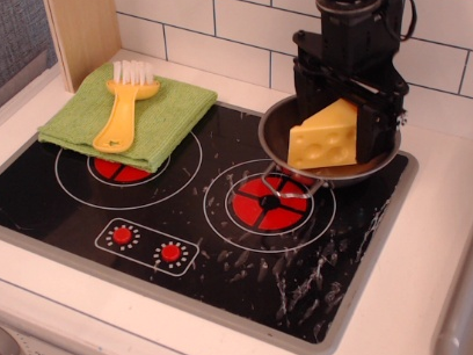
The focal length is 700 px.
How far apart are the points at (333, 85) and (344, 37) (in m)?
0.051
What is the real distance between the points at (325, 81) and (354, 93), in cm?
3.0
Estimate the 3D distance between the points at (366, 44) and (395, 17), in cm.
2.6
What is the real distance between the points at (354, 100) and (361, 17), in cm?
6.0
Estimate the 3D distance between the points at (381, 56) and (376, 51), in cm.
0.8
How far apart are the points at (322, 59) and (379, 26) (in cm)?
4.4
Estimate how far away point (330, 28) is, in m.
0.446
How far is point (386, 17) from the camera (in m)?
0.446
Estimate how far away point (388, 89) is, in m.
0.436
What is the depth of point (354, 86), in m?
0.473
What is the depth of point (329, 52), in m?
0.459
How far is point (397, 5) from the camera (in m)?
0.445
